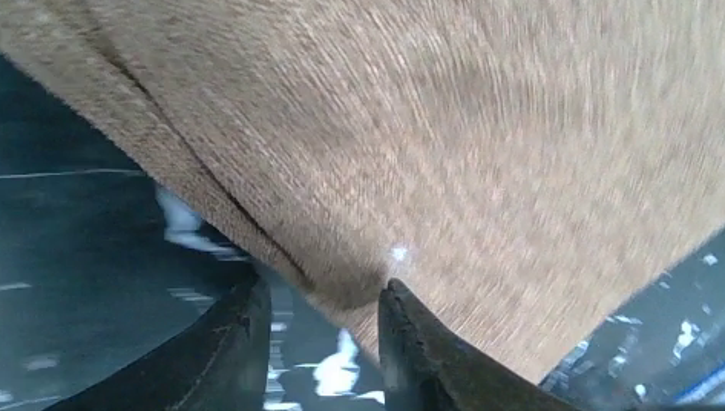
Q: How far would I have to move to get from point column 673, row 36 to point column 190, row 350 in a straight line, in cm?
A: roughly 13.1 cm
Q: From the camera, how far is point column 8, row 135, in cm?
A: roughly 9.7 cm
Q: Find the real distance, not the image one, between point column 143, row 281 and point column 468, row 71. Report lengths in cm.
A: roughly 7.7 cm
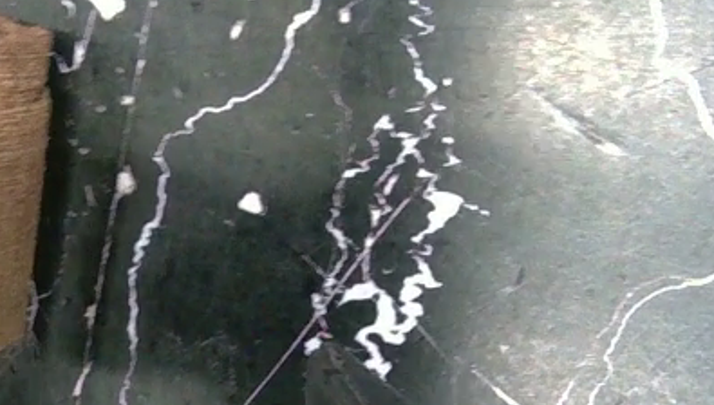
Q: How far would I have to move to get from point column 584, row 129 to point column 494, row 125 in a straight line, in cm?
A: roughly 1.5 cm
Q: From the camera, how far is point column 584, row 129, in cm?
A: roughly 15.1 cm
Q: Find the real distance, not the image one, between point column 657, row 185 and point column 0, row 179. Report lengths in cm.
A: roughly 11.9 cm
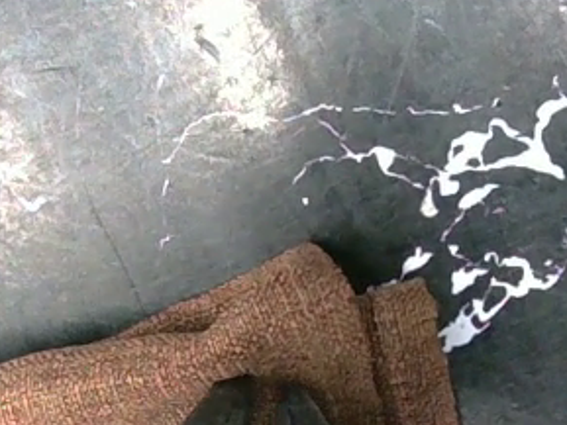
Q: How far would I have to move to get from point column 256, row 140 to point column 177, row 382 in a straight line, in cm?
A: roughly 4.2 cm
Q: From the camera, how far is point column 444, row 359, in cm?
A: roughly 14.0 cm
Q: Find the real distance, not the image one, between point column 195, row 243 and point column 475, row 26. Report lengths in cm.
A: roughly 5.8 cm
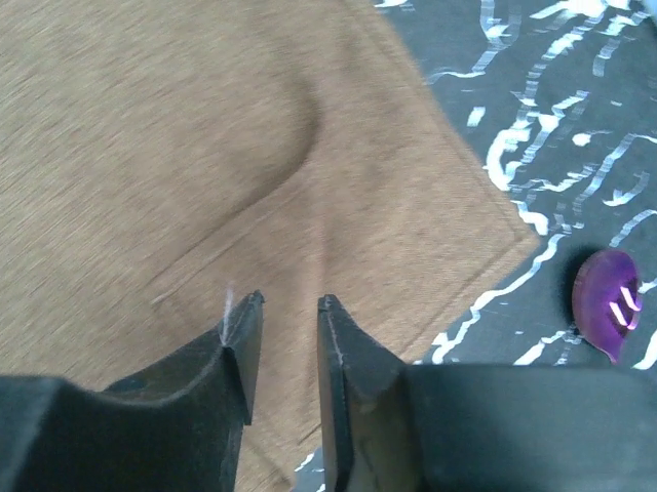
Q: How far would I have to move to get from point column 419, row 106 to point column 408, row 124 in a straight line, in cm?
A: roughly 1.0 cm
Q: From the camera, how far is point column 408, row 124, in cm?
A: roughly 21.4 cm
Q: Find the real distance, not the image one, between point column 303, row 243 and point column 427, row 273. Report lengths in cm.
A: roughly 6.4 cm
